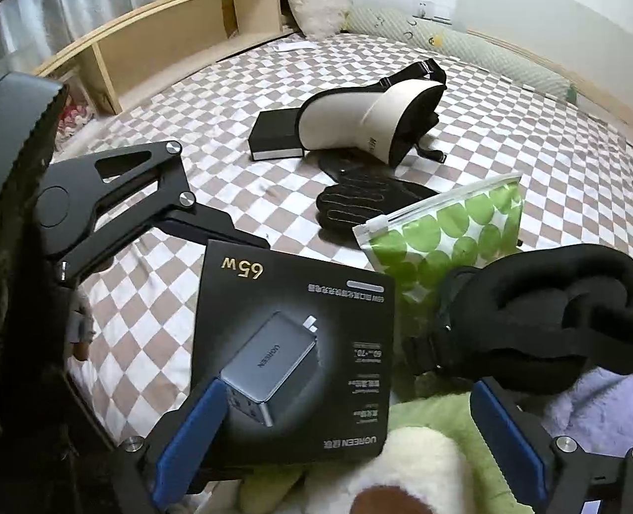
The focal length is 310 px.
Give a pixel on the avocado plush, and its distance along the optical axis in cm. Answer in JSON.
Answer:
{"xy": [396, 498], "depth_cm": 10.7}

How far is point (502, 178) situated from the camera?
19.6cm

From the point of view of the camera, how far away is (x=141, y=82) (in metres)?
0.838

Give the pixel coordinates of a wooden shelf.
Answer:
(173, 37)

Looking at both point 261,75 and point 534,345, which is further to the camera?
point 261,75

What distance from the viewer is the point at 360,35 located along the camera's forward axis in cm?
95.7

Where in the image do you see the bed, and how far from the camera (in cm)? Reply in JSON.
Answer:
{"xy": [596, 175], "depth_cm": 44.8}

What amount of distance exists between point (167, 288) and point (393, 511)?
13.88 inches

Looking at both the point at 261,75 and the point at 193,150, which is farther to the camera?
the point at 261,75

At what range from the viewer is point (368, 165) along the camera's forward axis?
460mm

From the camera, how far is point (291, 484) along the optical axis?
0.546 feet

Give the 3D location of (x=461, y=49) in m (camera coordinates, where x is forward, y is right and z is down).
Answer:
(0.807, 0.471, -0.750)

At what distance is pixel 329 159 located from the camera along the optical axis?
0.474 metres

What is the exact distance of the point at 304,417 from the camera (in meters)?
0.122

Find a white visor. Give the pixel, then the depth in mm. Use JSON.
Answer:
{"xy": [377, 115], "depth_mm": 384}

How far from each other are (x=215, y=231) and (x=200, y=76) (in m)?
0.909

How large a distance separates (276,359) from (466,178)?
17.76 inches

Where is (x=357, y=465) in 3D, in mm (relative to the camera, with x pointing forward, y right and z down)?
(136, 20, 111)

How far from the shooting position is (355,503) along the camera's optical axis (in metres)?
0.123

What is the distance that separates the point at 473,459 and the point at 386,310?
0.087 meters

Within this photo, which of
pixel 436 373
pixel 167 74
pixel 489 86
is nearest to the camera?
pixel 436 373

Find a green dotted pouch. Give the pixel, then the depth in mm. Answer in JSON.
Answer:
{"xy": [446, 234], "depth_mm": 178}

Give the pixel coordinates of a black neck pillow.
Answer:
(545, 319)
